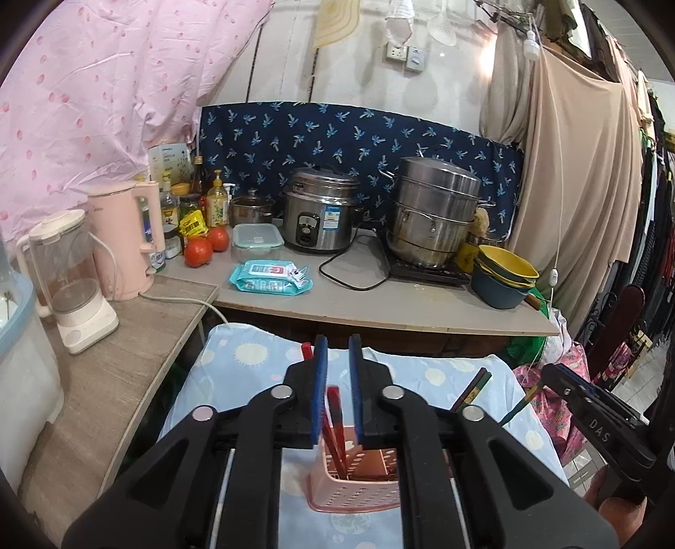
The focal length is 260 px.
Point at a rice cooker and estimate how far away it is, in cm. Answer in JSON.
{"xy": [322, 201], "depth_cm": 75.9}
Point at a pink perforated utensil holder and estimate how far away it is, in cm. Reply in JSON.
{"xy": [329, 494], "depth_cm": 18.8}
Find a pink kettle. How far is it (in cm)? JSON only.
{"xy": [125, 216], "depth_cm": 38.0}
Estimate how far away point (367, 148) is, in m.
0.935
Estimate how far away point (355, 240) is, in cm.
103.3
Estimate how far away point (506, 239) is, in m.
0.968
